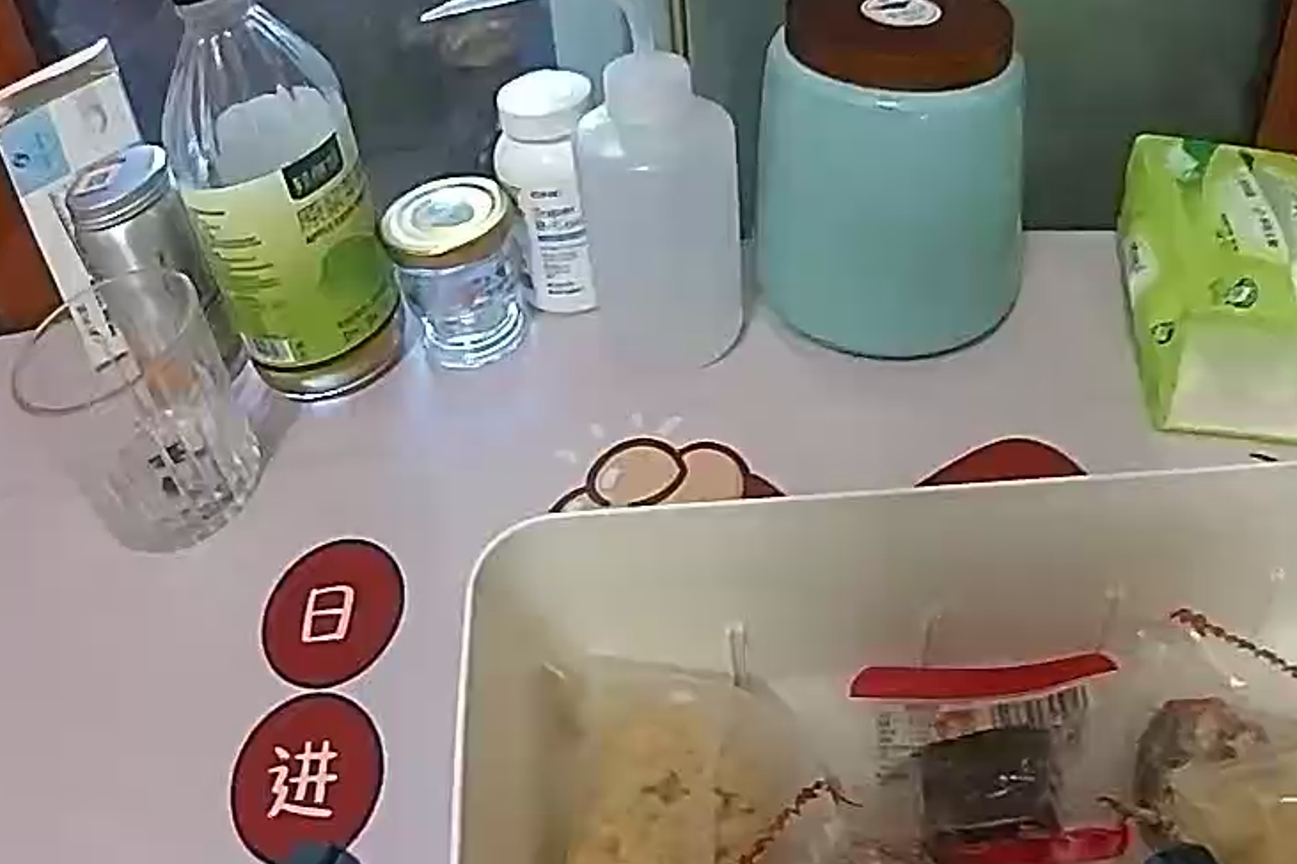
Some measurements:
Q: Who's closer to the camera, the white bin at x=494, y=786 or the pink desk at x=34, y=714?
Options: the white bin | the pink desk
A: the white bin
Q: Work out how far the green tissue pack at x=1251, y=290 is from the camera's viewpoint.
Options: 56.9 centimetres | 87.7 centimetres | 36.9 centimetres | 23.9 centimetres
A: 36.9 centimetres
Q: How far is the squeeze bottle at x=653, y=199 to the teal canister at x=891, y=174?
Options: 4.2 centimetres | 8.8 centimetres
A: 8.8 centimetres
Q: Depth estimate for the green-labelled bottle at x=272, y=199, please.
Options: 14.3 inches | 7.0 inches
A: 14.3 inches
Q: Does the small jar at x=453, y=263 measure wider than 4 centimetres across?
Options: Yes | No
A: Yes
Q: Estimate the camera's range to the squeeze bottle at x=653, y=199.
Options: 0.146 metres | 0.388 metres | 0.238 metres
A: 0.388 metres
